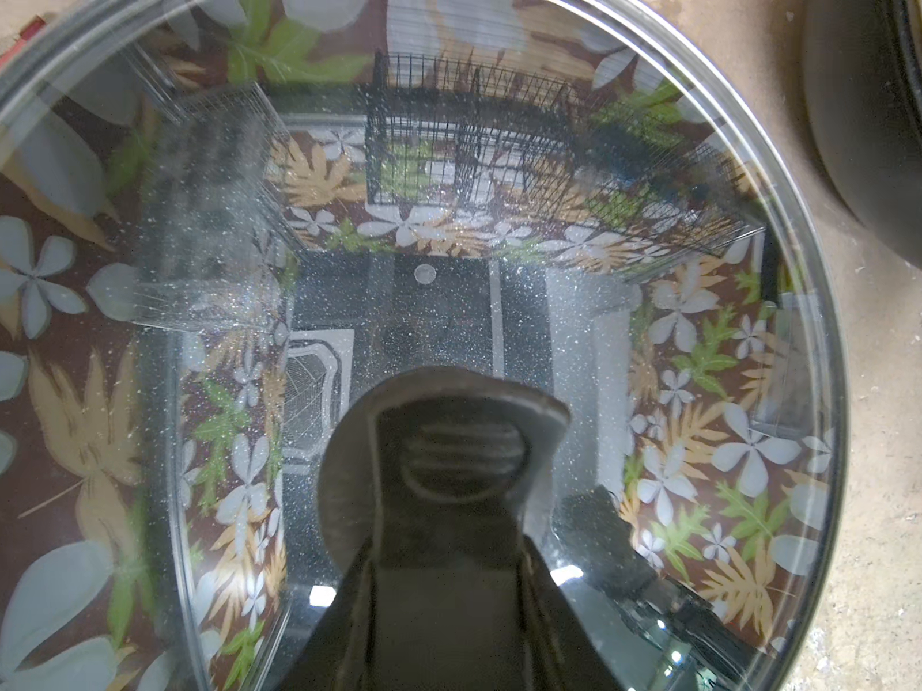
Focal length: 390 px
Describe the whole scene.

A round, clear, shiny object with a rim fills most of the view, with a brown surface patterned with white flowers and green and tan leaves showing through it. A dark gripper-like part reaches in from the bottom, and reflections, including wire racks, appear in the clear surface. Part of a dark rounded object sits at the top right on a beige, speckled surface.

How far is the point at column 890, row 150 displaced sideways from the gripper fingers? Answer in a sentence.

Laterally, the point at column 890, row 150 lies away from the gripper tips by 19.3 cm to the right.

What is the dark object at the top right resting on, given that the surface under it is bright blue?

The surface there isn't bright blue; it is a beige, speckled one.

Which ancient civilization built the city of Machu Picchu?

The Inca built Machu Picchu.

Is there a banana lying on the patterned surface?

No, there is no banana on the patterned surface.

